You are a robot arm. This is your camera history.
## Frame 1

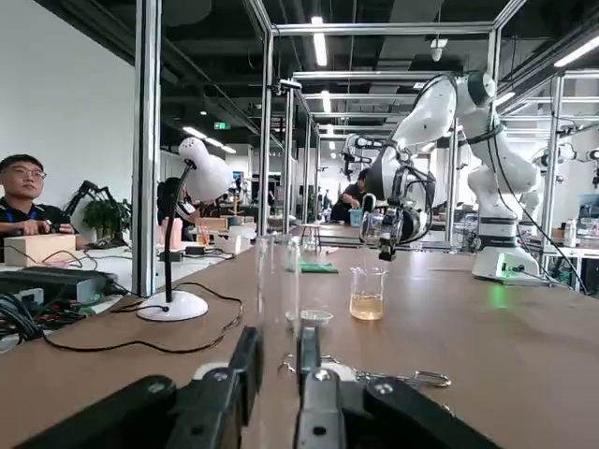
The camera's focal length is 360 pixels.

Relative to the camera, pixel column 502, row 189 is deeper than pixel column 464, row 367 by 635 mm.
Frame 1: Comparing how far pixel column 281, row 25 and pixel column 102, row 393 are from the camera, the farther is pixel column 281, row 25.
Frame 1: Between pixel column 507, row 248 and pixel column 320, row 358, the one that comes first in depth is pixel column 320, row 358.
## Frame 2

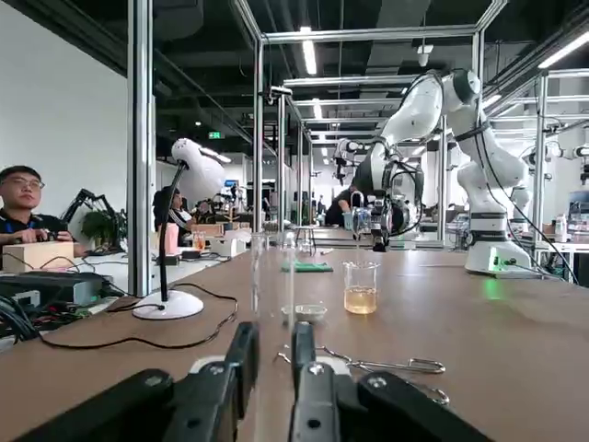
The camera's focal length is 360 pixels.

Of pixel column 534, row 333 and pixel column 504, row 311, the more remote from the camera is pixel column 504, row 311.
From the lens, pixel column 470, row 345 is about 559 mm away.
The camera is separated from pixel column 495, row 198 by 1193 mm.
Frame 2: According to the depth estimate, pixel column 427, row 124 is 842 mm from the camera.
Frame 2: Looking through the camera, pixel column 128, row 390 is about 98 mm away.
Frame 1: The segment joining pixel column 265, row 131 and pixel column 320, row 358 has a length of 2127 mm.
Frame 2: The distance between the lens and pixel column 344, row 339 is 587 mm.
